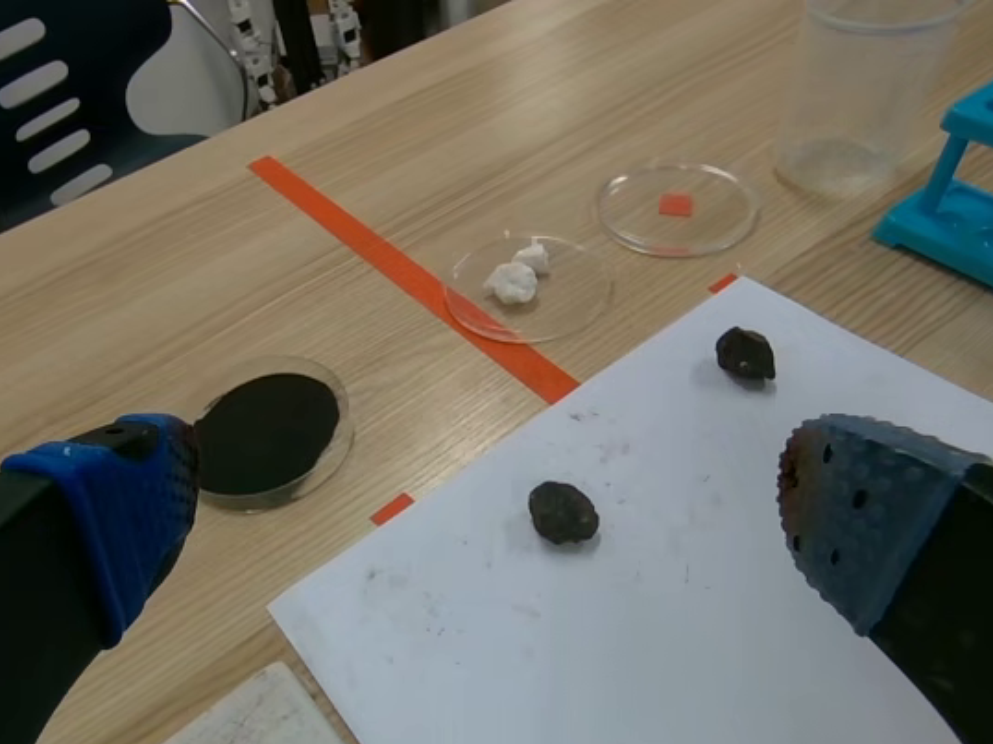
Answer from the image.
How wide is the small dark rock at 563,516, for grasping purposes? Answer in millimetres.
27 millimetres
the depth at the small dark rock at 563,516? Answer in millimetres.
294 millimetres
